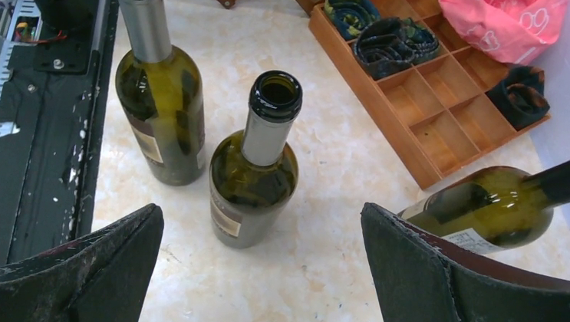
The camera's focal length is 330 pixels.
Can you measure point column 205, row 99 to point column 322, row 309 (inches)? 13.3
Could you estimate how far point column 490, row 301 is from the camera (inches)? 2.6
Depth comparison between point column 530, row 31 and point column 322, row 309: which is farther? point column 530, row 31
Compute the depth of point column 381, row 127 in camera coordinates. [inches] 21.1
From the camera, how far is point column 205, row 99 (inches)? 19.8
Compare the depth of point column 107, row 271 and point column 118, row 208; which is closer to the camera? point column 107, row 271
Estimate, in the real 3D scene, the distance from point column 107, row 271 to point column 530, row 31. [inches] 26.0
